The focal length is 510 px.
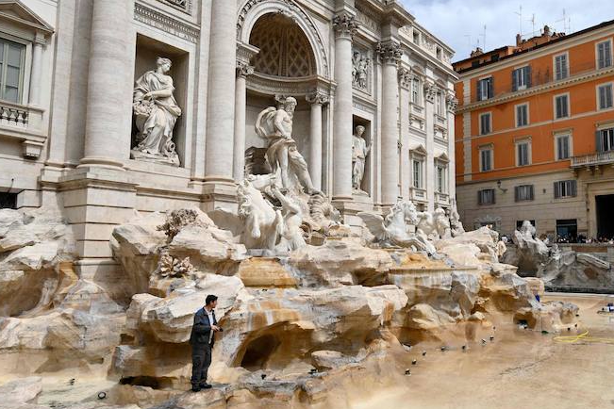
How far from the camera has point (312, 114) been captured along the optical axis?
20529 millimetres

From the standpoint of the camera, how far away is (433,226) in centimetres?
1845

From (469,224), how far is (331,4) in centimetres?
2071

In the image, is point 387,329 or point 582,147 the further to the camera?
point 582,147

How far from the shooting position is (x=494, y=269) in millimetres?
15124

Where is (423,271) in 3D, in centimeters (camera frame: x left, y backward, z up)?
(-307, -1283, -172)

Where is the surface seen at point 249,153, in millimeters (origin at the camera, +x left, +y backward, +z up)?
(1924, -19411, 1891)

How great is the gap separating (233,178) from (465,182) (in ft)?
80.6

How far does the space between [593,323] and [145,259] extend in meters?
13.6

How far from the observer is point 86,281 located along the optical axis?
37.7 ft

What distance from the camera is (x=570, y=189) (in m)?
29.9

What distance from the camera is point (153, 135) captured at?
583 inches

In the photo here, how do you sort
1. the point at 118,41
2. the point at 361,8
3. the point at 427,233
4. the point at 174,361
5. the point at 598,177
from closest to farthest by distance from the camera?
the point at 174,361
the point at 118,41
the point at 427,233
the point at 361,8
the point at 598,177

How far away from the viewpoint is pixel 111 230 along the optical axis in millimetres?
12618

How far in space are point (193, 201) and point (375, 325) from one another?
7.06 metres

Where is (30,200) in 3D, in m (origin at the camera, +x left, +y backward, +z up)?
(6.30, -13.14, 0.10)

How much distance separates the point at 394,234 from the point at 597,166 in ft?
65.8

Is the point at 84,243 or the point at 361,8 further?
the point at 361,8

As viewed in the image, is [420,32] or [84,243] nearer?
[84,243]

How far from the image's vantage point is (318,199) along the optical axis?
1721 cm

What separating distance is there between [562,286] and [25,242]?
2201 cm

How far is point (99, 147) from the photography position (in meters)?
13.3

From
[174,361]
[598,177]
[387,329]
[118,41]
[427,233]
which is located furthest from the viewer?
[598,177]
